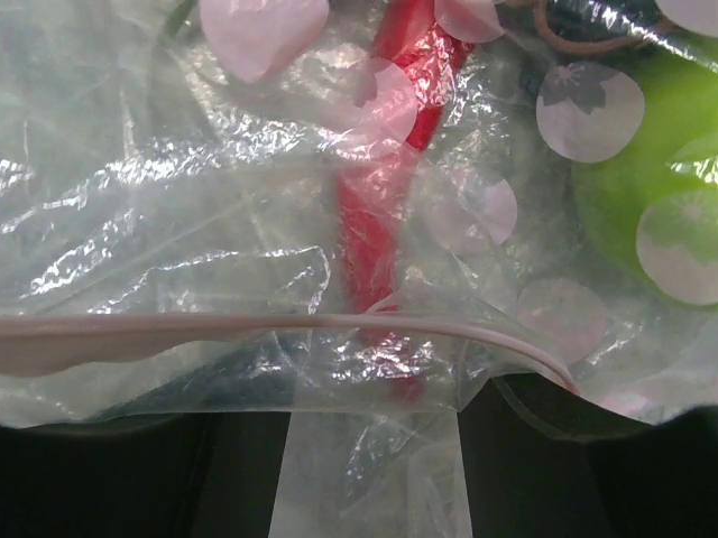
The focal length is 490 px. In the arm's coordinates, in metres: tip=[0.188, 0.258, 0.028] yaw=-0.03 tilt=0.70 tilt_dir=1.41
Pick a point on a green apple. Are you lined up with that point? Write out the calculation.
Green apple: at (717, 207)
Going straight down, the gripper lands at: (372, 327)
Error right in the picture ≈ 0.074 m
Error up in the picture ≈ 0.038 m
Picture right, in the arm's axes = (cos(yaw), sin(yaw)) = (cos(-0.03), sin(-0.03)) = (1.000, -0.030)
Picture up, in the arm's axes = (-sin(yaw), cos(yaw)) = (0.030, 1.000)
Move = error right × picture right + error up × picture up = 0.074 × (1.000, -0.030) + 0.038 × (0.030, 1.000) = (0.075, 0.036) m
New position = tip + move = (0.188, 0.258) + (0.075, 0.036) = (0.263, 0.294) m
Length of the move = √(0.075² + 0.036²) = 0.083 m
Lined up (within 0.02 m)? 0.083 ≥ 0.02, so no
